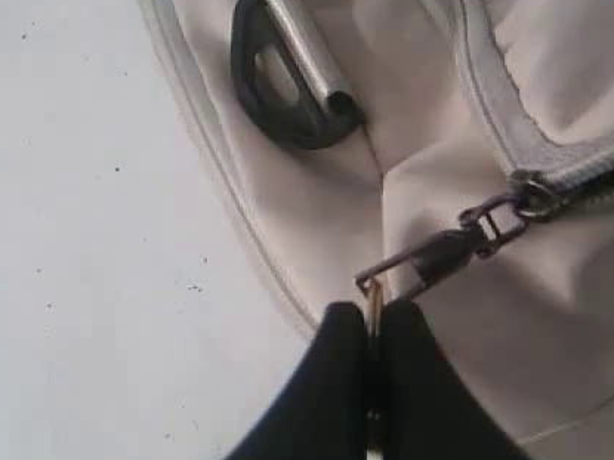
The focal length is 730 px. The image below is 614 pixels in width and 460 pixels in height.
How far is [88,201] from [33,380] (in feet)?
0.334

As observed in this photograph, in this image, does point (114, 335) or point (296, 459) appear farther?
point (114, 335)

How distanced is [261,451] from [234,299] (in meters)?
0.302

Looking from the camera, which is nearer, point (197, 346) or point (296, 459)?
point (296, 459)

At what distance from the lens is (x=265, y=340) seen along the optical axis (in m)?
0.366

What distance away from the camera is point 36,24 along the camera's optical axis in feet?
1.609

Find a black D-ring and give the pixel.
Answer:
[287, 65]

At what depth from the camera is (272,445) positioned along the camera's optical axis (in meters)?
0.080

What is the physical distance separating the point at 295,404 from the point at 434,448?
0.018 m

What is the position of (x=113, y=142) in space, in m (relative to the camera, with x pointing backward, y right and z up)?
(-0.438, -0.114, 0.052)

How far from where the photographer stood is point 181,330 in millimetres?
389

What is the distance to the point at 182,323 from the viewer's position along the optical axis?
39.0 centimetres

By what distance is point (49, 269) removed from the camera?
43.8cm

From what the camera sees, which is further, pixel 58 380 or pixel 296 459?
pixel 58 380

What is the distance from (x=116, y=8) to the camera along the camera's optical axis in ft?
1.511

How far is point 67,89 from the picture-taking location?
1.525 ft

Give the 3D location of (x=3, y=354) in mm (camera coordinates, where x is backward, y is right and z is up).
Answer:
(-440, -171, -69)

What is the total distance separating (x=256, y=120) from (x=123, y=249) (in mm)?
210
